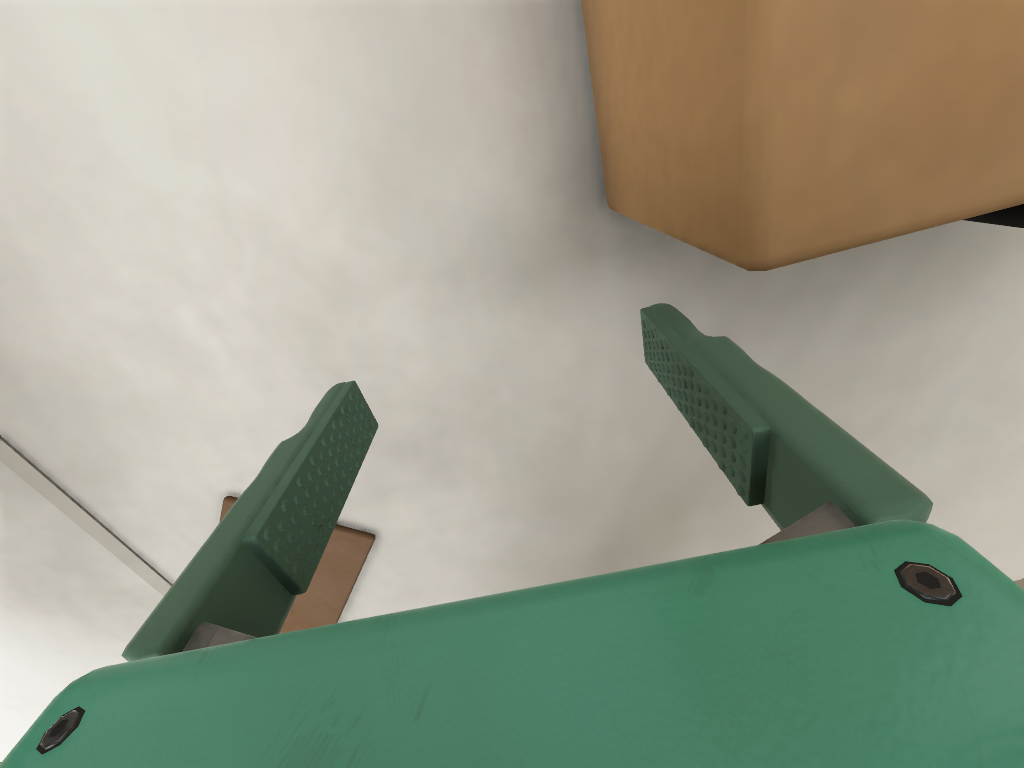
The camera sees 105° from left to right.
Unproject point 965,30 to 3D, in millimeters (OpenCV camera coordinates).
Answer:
(77, -60, 67)

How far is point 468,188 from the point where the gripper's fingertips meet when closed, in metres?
0.104

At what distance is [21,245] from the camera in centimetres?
19.8

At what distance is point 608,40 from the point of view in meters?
0.138

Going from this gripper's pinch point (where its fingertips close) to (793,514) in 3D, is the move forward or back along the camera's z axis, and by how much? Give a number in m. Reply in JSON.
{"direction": "back", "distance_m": 0.071}

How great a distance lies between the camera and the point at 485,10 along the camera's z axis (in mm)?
161

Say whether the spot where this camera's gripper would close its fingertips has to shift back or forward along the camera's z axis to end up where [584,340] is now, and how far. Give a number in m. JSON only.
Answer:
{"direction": "forward", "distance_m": 0.090}

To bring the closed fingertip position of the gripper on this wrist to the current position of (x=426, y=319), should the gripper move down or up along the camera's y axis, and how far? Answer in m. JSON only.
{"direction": "up", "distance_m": 0.032}

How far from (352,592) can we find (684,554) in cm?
29.1

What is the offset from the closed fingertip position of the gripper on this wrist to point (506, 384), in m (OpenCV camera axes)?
(0.001, 0.005, 0.102)

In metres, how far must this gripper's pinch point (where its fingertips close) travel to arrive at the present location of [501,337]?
0.089

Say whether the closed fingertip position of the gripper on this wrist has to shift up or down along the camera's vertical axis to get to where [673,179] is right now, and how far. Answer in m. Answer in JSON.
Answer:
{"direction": "up", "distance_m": 0.054}

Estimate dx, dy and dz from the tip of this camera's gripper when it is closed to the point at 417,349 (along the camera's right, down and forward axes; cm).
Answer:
(-5.2, -1.6, 8.8)

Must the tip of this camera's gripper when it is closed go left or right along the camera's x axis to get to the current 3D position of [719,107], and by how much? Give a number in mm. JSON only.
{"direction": "right", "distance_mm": 48}

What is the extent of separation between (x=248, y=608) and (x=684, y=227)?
144 mm

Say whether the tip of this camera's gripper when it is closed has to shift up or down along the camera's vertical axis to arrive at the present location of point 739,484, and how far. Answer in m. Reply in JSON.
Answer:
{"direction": "down", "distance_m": 0.027}

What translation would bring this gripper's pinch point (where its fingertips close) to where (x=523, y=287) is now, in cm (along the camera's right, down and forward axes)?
(1.1, -4.9, 7.2)

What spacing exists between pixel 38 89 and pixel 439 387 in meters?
0.216

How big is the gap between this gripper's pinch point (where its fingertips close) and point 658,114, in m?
0.092

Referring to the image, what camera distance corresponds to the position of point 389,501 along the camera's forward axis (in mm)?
295
